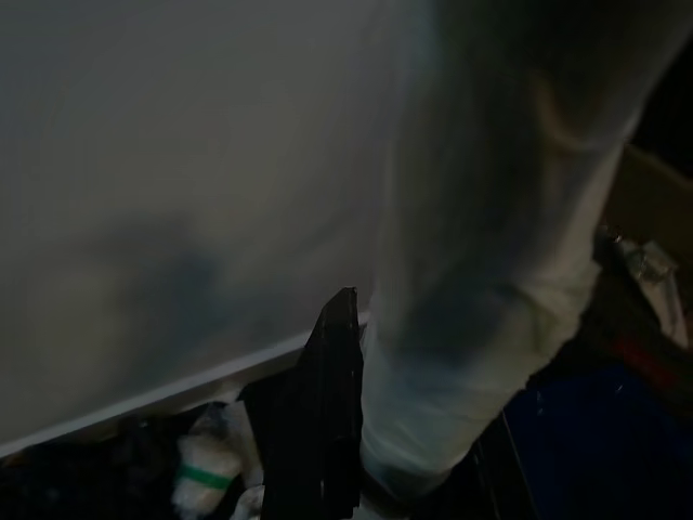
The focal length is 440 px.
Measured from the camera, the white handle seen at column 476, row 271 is 0.052 m away.
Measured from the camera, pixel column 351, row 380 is 0.073 m away.
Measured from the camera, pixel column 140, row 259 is 0.393 m away.
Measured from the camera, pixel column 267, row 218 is 0.424 m away.
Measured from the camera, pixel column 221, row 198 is 0.380 m away.
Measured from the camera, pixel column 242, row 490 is 0.628 m away.
